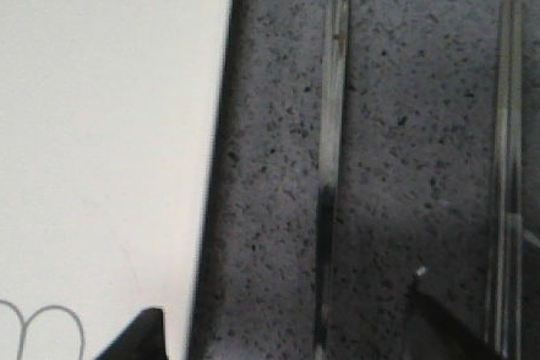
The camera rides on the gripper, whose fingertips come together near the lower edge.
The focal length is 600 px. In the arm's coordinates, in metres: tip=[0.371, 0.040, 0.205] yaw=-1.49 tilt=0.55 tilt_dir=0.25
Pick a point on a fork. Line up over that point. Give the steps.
Fork: pixel (326, 208)
Going straight down, the gripper lands at: (317, 321)
Gap right in the image ≈ 0.005 m
Gap up in the image ≈ 0.038 m
Image right, in the arm's axes = (cos(yaw), sin(yaw)) = (cos(-1.49), sin(-1.49)) = (0.081, -0.997)
Image up, in the arm's axes = (-sin(yaw), cos(yaw)) = (0.997, 0.081)
Move = gap right × image right + gap up × image up = 0.005 × (0.081, -0.997) + 0.038 × (0.997, 0.081) = (0.038, -0.002) m
Goal = tip + move = (0.371, 0.040) + (0.038, -0.002) = (0.409, 0.038) m
Length of the move = √(0.038² + (-0.002)²) = 0.038 m
Lined up already (within 0.02 m)? 0.038 ≥ 0.02, so no
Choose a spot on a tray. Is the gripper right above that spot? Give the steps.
Tray: pixel (47, 121)
Going straight down, the gripper lands at: (317, 321)
Gap right in the image ≈ -0.098 m
Gap up in the image ≈ 0.074 m
Image right, in the arm's axes = (cos(yaw), sin(yaw)) = (cos(-1.49), sin(-1.49)) = (0.081, -0.997)
Image up, in the arm's axes = (-sin(yaw), cos(yaw)) = (0.997, 0.081)
Move = gap right × image right + gap up × image up = -0.098 × (0.081, -0.997) + 0.074 × (0.997, 0.081) = (0.066, 0.104) m
Goal = tip + move = (0.371, 0.040) + (0.066, 0.104) = (0.437, 0.144) m
Length of the move = √(0.066² + 0.104²) = 0.123 m
Lined up (within 0.02 m)? 0.123 ≥ 0.02, so no
